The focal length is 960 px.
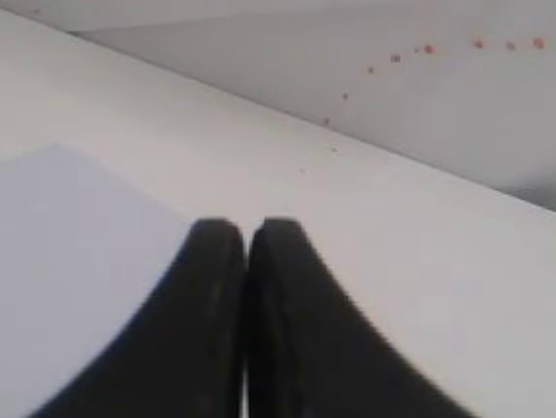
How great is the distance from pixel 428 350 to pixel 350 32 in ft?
0.935

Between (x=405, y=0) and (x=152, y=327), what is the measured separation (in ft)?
2.162

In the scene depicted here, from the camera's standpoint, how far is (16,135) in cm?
69.5

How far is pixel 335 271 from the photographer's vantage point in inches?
24.58

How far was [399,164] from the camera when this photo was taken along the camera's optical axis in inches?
30.45

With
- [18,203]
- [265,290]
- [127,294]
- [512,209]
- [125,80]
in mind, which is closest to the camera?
[265,290]

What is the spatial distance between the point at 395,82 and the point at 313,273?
0.671 metres

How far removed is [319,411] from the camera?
0.249ft

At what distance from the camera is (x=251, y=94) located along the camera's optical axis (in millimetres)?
822

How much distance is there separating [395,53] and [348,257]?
0.191 meters

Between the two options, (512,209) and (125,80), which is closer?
(512,209)

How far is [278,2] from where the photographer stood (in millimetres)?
759

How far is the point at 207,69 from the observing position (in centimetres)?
83.0

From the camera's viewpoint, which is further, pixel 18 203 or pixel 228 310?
pixel 18 203

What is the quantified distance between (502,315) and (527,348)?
31mm

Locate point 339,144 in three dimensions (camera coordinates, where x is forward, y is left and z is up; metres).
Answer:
(0.784, -0.050, 0.052)

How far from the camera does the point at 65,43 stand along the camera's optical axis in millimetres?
859

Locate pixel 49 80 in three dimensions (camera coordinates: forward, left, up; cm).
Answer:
(78.5, 19.0, 10.6)

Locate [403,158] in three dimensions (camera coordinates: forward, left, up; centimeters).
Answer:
(78.4, -10.1, 4.1)

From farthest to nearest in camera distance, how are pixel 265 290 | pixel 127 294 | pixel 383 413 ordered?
pixel 127 294
pixel 265 290
pixel 383 413

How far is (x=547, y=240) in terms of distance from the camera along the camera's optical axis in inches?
28.04

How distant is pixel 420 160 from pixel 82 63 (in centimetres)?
30.4

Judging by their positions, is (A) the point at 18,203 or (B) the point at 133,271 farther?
(A) the point at 18,203
